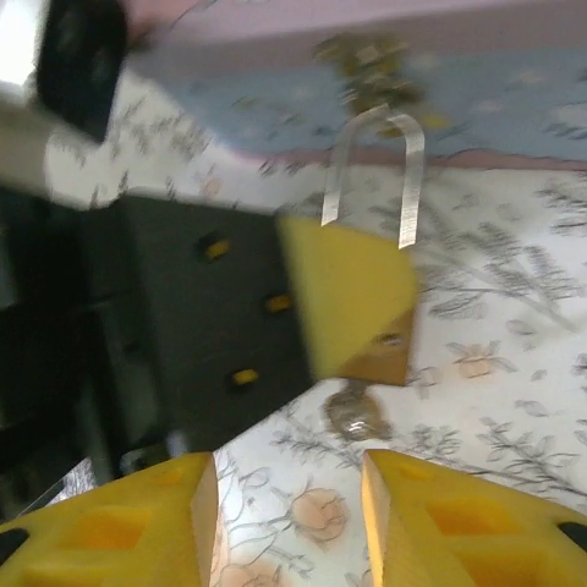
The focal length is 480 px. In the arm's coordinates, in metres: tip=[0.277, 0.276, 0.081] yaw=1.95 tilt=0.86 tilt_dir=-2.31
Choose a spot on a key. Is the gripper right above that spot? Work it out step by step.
Key: at (354, 412)
Where the gripper would land: (384, 462)
Gap right in the picture ≈ -0.008 m
Gap up in the picture ≈ 0.015 m
Picture right, in the arm's axes = (cos(yaw), sin(yaw)) = (cos(1.95), sin(1.95)) = (-0.370, 0.929)
Picture up, in the arm's axes = (-sin(yaw), cos(yaw)) = (-0.929, -0.370)
Move = gap right · picture right + gap up · picture up = -0.008 · (-0.370, 0.929) + 0.015 · (-0.929, -0.370) = (-0.011, -0.013) m
New position = tip + move = (0.277, 0.276) + (-0.011, -0.013) = (0.266, 0.263) m
Length of the move = √((-0.011)² + (-0.013)²) = 0.017 m
Lined up (within 0.02 m)? 0.017 < 0.02, so yes
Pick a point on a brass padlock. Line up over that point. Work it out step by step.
Brass padlock: at (384, 355)
Where the gripper would land: (384, 462)
Gap right in the picture ≈ 0.013 m
Gap up in the picture ≈ 0.027 m
Picture right, in the arm's axes = (cos(yaw), sin(yaw)) = (cos(1.95), sin(1.95)) = (-0.370, 0.929)
Picture up, in the arm's axes = (-sin(yaw), cos(yaw)) = (-0.929, -0.370)
Move = gap right · picture right + gap up · picture up = 0.013 · (-0.370, 0.929) + 0.027 · (-0.929, -0.370) = (-0.030, 0.002) m
New position = tip + move = (0.277, 0.276) + (-0.030, 0.002) = (0.247, 0.278) m
Length of the move = √((-0.030)² + 0.002²) = 0.030 m
Lined up before moving (within 0.02 m)? 0.030 ≥ 0.02, so no
